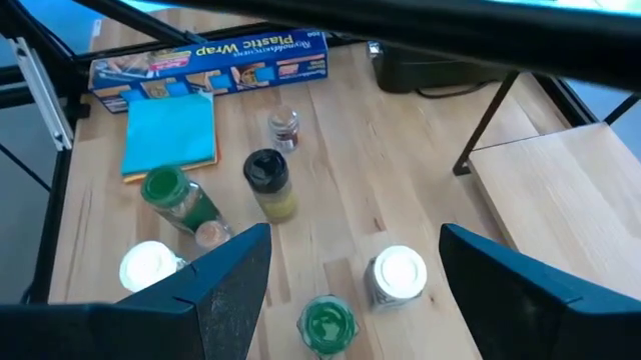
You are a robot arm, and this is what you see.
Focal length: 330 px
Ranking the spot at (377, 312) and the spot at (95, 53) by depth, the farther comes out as the spot at (95, 53).
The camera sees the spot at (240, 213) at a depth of 419 mm.
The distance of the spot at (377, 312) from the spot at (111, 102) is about 479 mm.
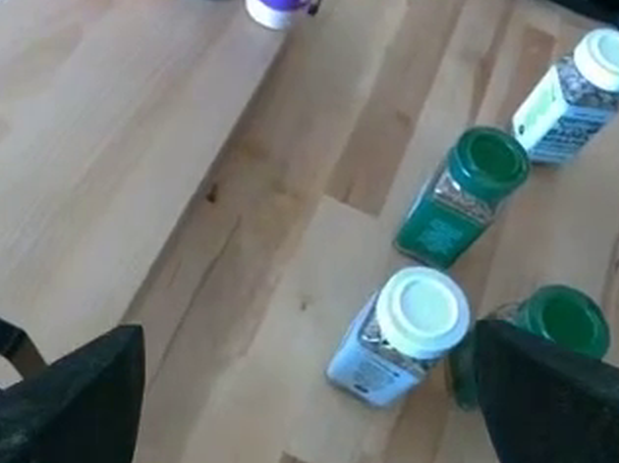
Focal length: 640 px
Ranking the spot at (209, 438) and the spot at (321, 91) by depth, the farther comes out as the spot at (321, 91).
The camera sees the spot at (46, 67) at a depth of 416 mm.
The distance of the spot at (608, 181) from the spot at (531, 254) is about 109 mm.
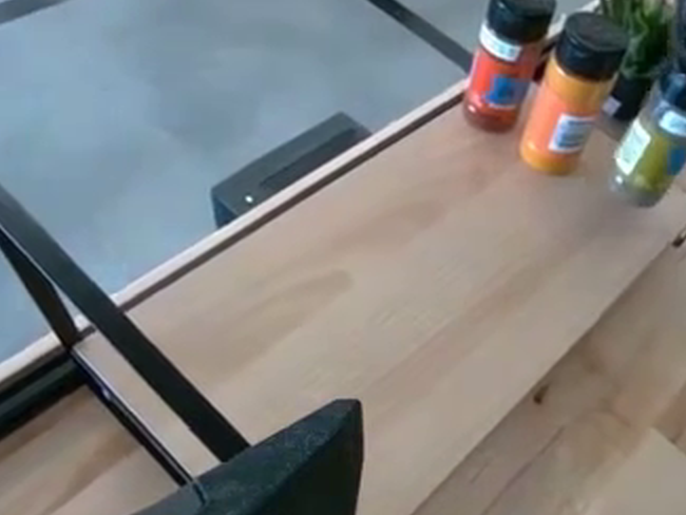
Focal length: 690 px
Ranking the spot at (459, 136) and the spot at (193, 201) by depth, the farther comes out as the spot at (193, 201).
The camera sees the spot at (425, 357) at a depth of 406 mm.
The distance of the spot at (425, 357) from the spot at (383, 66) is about 1575 mm.
